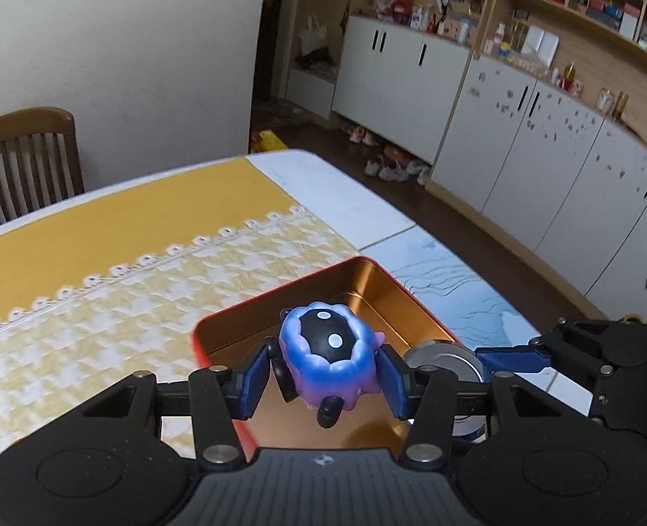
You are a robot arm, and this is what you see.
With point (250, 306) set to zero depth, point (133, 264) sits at eight centimetres.
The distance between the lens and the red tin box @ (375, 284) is thirty-four centimetres.
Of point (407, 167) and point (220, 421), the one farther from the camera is point (407, 167).
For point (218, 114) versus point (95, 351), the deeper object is point (218, 114).
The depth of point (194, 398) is eight centimetres.
